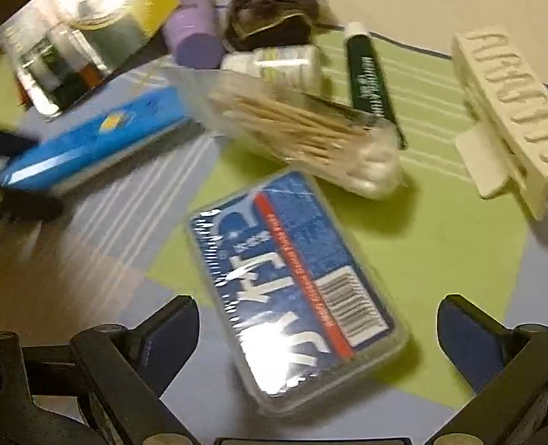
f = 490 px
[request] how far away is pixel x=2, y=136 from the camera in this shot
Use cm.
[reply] Around 22.6cm.
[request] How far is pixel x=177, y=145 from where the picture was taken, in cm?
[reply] The depth is 25.6cm.
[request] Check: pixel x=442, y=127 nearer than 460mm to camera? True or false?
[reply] True.
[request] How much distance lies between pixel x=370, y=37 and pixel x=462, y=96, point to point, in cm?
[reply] About 6.0cm apart.
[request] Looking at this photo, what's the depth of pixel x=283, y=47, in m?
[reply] About 0.259m.
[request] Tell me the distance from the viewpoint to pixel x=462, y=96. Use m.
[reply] Around 0.240m.
